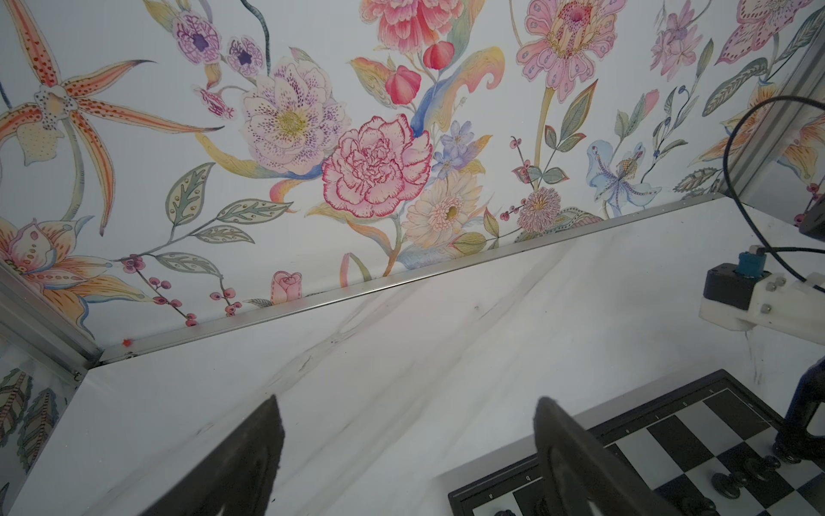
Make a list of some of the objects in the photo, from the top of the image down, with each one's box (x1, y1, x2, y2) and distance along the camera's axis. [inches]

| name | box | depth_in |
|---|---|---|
| black and white chessboard | [449, 371, 825, 516] | 10.2 |
| black chess piece | [711, 471, 748, 499] | 9.0 |

